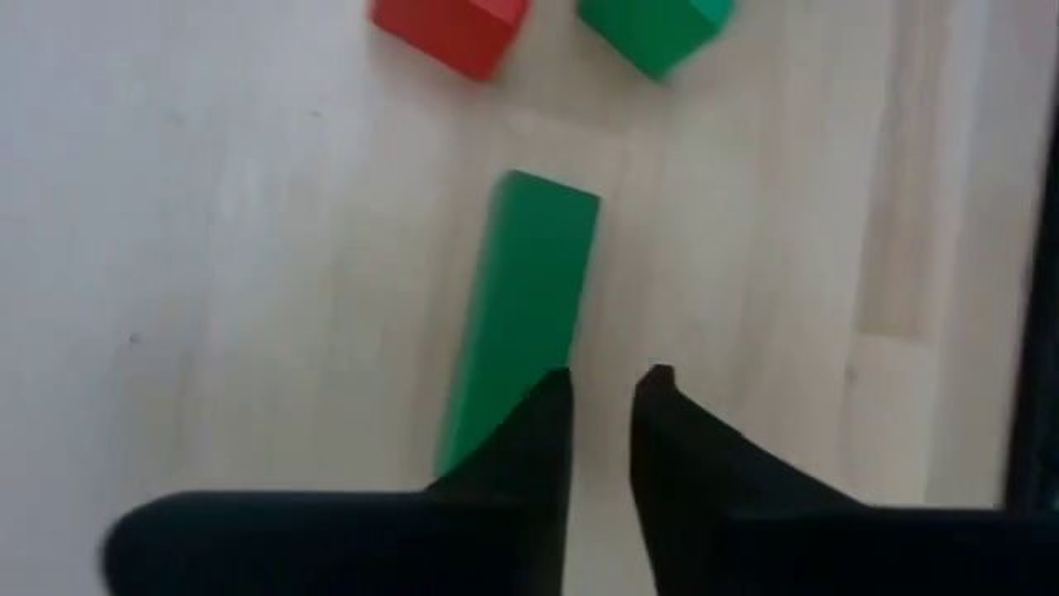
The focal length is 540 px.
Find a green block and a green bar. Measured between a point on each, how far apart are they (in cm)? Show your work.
Green block: pixel (654, 32), depth ≈ 13.0 cm
Green bar: pixel (522, 298), depth ≈ 11.7 cm
Difference across the image ≈ 7.3 cm
Depth difference = 13.0 - 11.7 = 1.3 cm
Total distance = sqrt(difference across the image^2 + depth difference^2) = sqrt(7.3^2 + 1.3^2) = 7.4 cm
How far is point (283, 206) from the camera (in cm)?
11.9
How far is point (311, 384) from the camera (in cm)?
12.2
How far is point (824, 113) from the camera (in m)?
0.171
